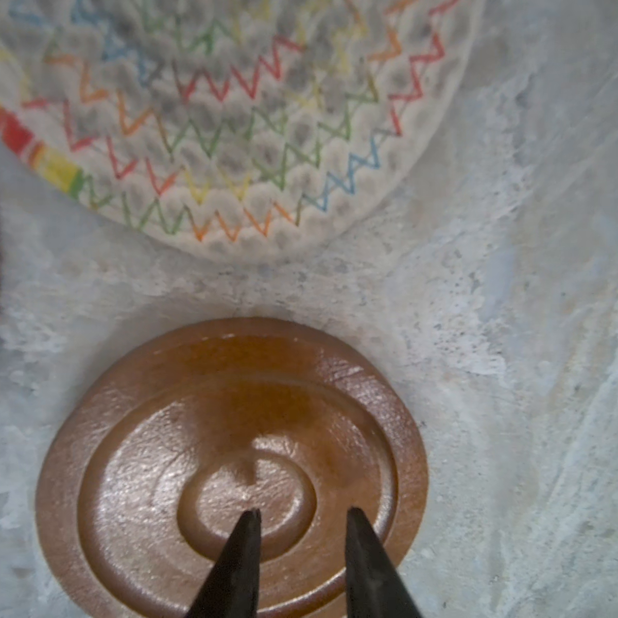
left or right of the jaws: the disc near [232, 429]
left
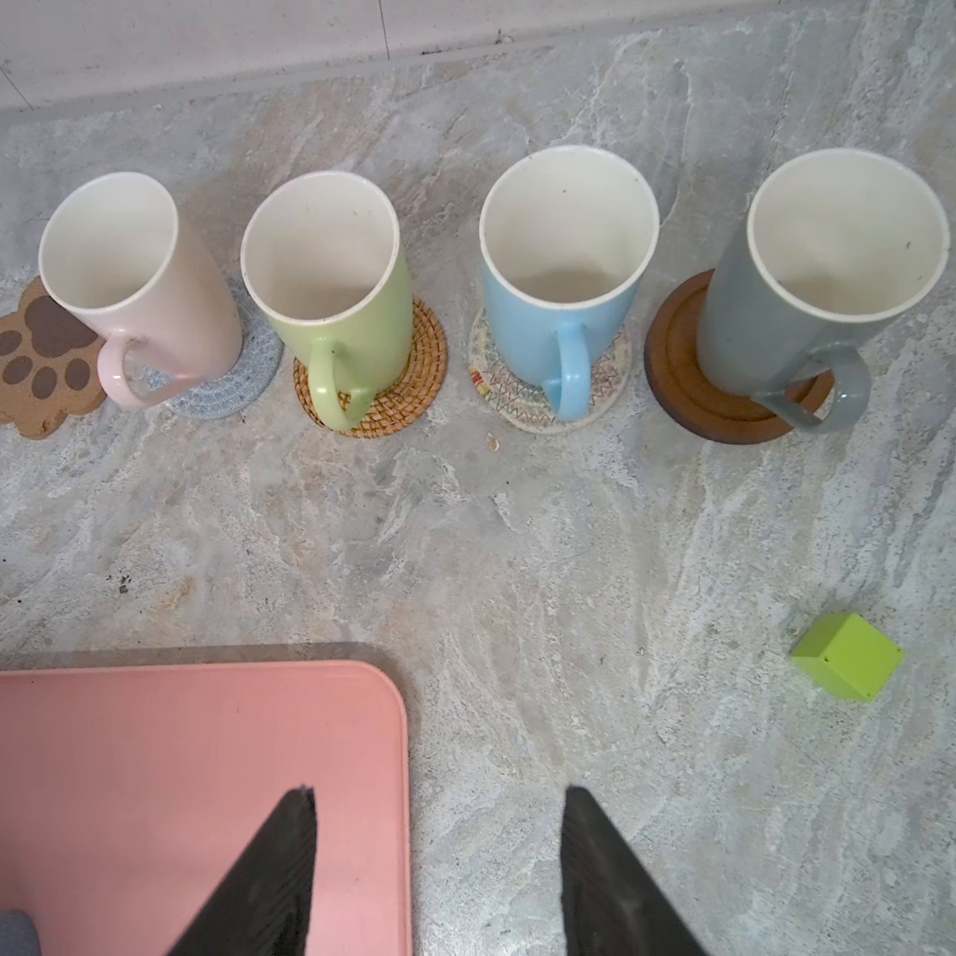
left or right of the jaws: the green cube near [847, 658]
right
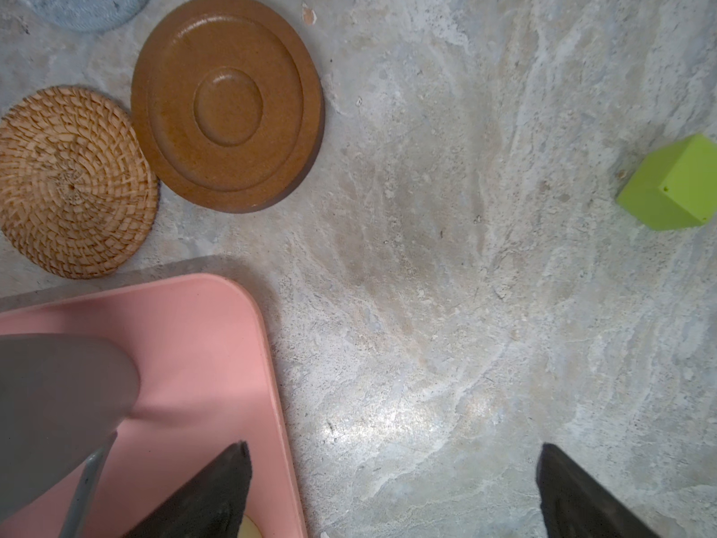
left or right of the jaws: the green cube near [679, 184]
right
